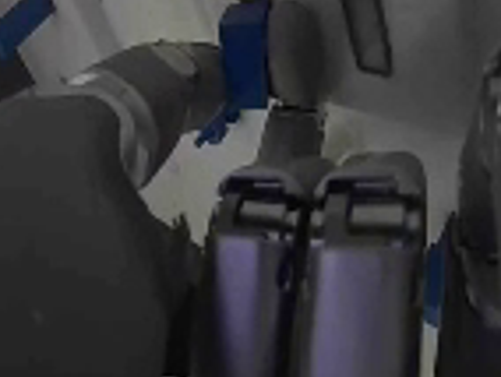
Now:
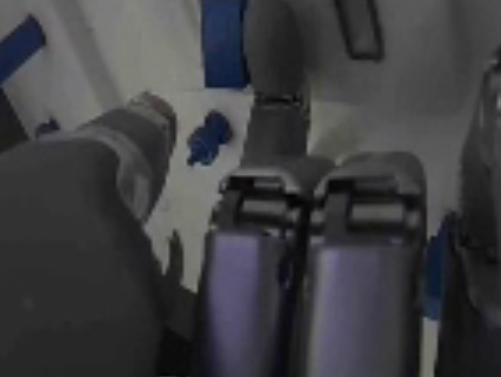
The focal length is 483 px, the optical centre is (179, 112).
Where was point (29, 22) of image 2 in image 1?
out of view
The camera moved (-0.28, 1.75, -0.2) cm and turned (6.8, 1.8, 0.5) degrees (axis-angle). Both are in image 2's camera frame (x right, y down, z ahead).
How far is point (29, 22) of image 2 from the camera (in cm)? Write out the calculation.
In image 1: out of view, so can't triangulate
Estimated depth: about 25.5 cm
